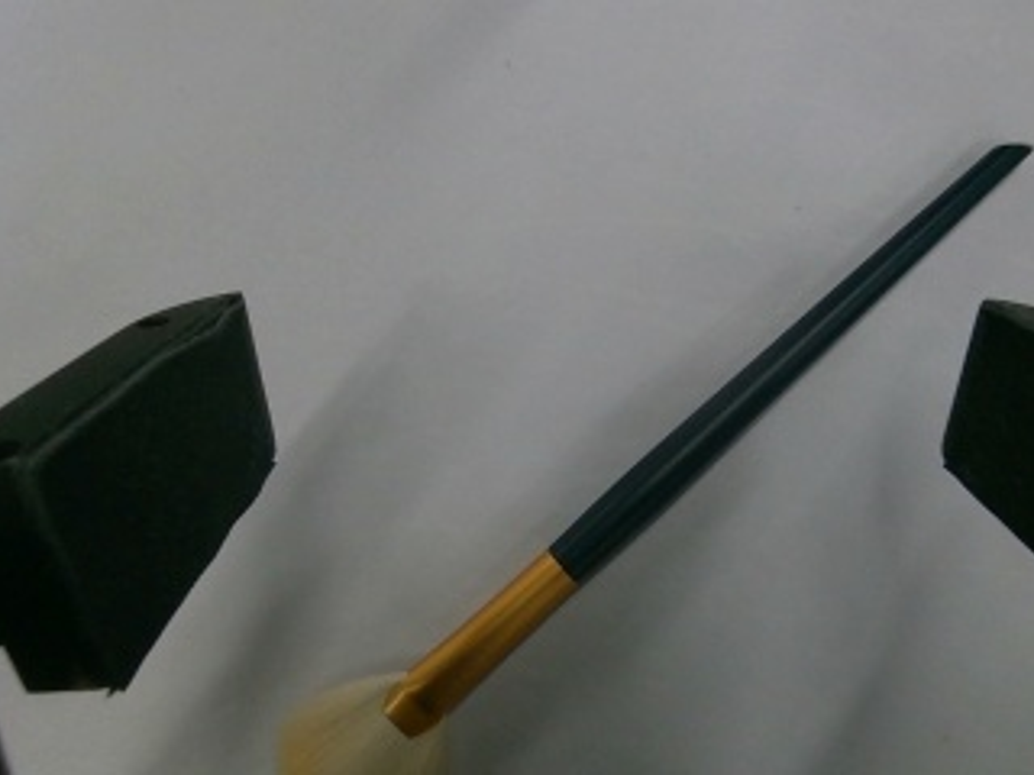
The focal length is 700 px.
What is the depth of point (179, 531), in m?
0.072
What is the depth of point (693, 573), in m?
0.117
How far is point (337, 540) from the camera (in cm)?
11.5
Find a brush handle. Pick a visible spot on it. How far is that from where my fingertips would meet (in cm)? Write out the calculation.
Where the fingertips would meet: pixel (600, 357), depth ≈ 10.8 cm
Brush handle: pixel (651, 485), depth ≈ 11.4 cm
Ahead = object depth - fingertip depth = 11.4 - 10.8 = 0.6 cm
Right of the fingertips ≈ 0.9 cm
Down from the fingertips ≈ 2.1 cm
Straight-line distance = √(ahead² + right² + down²) = √(0.6² + 0.9² + 2.1²) = 2.4 cm
